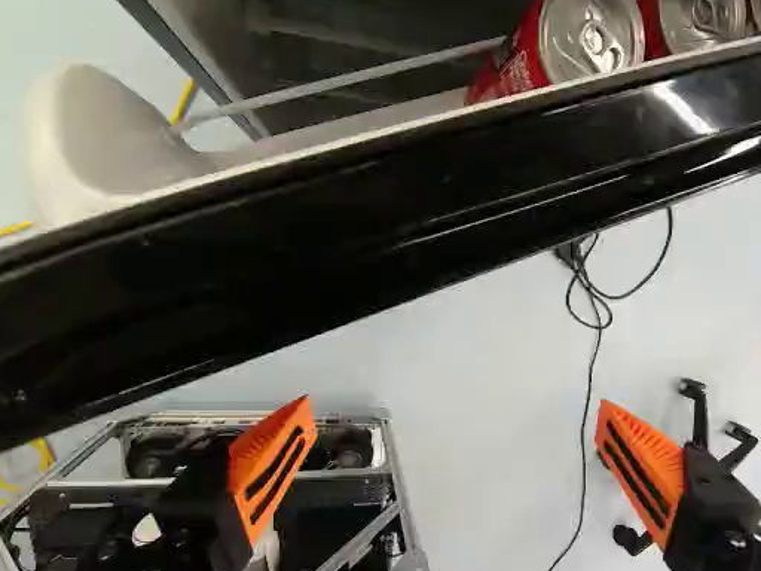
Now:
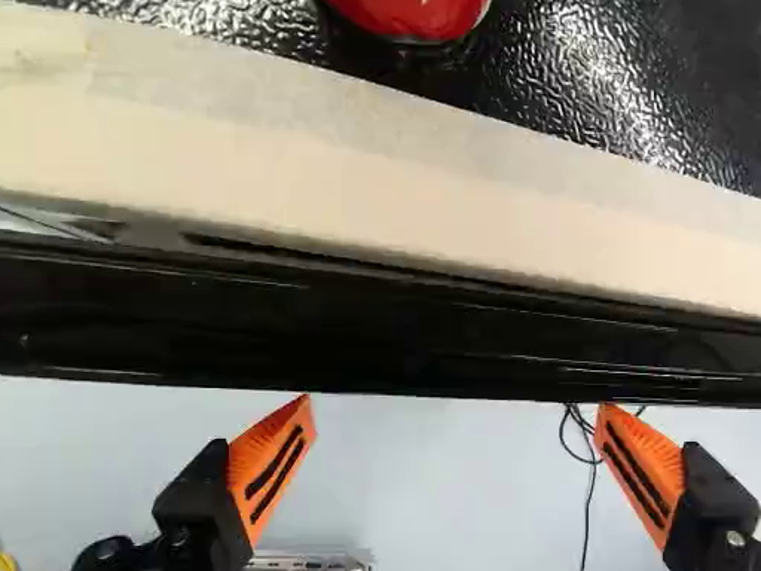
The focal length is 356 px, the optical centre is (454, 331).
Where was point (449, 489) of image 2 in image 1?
[456, 355]
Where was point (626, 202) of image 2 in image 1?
out of view
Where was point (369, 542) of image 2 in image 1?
[382, 404]
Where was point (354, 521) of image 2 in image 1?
[366, 385]
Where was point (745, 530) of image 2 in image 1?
on the gripper
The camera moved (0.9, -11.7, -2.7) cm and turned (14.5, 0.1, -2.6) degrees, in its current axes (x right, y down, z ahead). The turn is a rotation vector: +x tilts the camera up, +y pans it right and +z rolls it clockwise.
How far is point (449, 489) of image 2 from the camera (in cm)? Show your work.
Match in image 1: (456, 355)
Lens distortion: small
Corrected for the turn = (456, 355) rotated by (-14.5, -0.1, 2.6) degrees = (452, 449)
Parallax in y = 449 − 489 = -40 px
Pixels from centre = 449 − 331 = 118 px
Depth = (focal length × move down − pixels from centre × move ahead) ÷ parallax = (356 × (-11.7) − 118 × (-2.7)) ÷ (-40) = (-4165.2 − (-318.6)) ÷ (-40) = -3846.6 ÷ (-40) = 96.2 cm
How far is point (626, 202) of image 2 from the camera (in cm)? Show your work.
Match in image 1: out of view, so can't triangulate
Depth ≈ 13.6 cm
